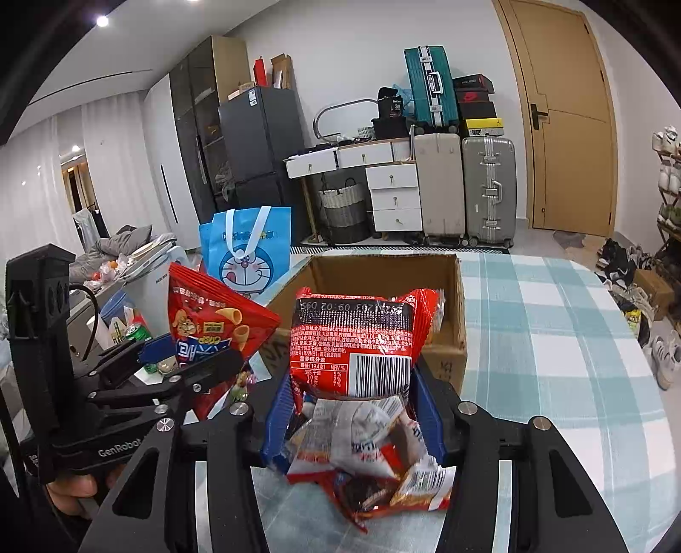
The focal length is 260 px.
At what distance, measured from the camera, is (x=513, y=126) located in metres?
1.528

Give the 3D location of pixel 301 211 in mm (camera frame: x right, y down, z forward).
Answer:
(-474, -763, 2265)

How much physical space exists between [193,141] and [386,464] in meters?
3.036

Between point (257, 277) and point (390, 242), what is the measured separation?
157.6 centimetres

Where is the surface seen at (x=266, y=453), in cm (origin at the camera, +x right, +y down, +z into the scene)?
(-2.5, 4.5, 6.2)

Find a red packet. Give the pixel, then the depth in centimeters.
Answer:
[353,340], 9.9 centimeters

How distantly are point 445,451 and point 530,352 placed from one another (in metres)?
0.298

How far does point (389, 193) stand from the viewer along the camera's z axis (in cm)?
186.2

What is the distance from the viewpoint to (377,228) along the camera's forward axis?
6.742 feet

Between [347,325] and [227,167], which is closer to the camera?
[347,325]

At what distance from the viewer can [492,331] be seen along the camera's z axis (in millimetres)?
328

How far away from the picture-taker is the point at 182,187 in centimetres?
232.3

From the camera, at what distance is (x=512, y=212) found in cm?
153.6

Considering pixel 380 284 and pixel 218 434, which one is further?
pixel 380 284

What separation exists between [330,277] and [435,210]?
1.670m

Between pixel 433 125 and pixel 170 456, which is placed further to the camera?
pixel 433 125

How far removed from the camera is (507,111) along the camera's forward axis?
147.2 cm

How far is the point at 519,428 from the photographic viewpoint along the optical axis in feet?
0.216
